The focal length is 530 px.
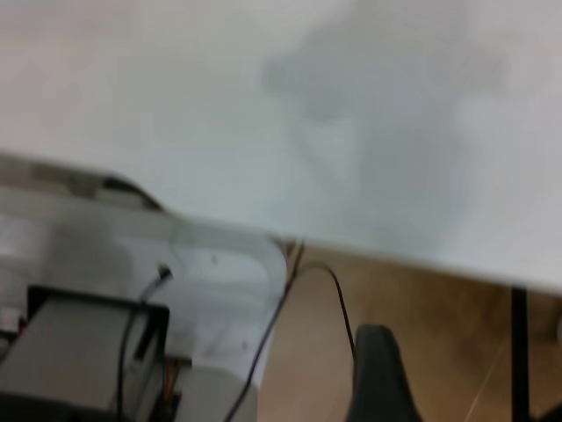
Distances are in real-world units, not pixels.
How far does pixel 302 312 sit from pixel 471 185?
103.1 centimetres

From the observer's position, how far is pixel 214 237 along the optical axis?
1.848ft

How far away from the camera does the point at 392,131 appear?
0.388 m

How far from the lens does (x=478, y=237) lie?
0.422 metres

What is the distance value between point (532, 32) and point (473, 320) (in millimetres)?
1152

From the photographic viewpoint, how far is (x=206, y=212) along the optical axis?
420mm

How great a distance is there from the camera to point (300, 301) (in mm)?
1378

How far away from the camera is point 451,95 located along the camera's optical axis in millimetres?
375

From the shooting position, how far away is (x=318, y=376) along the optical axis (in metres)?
1.481

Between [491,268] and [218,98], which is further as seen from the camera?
[491,268]

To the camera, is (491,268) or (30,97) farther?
(491,268)

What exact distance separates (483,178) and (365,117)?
10.1 centimetres

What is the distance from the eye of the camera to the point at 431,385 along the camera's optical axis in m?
1.482

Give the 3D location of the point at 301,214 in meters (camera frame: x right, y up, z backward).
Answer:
(0.020, 0.001, -0.418)

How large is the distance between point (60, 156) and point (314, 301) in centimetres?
104.4

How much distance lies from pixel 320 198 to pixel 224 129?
0.090m

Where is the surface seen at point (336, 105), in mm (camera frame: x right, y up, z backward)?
(43, 79, -381)

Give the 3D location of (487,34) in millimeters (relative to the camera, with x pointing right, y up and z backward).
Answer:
(140, 120, -357)

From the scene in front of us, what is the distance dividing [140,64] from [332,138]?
145 millimetres

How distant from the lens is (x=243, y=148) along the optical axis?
0.398 m
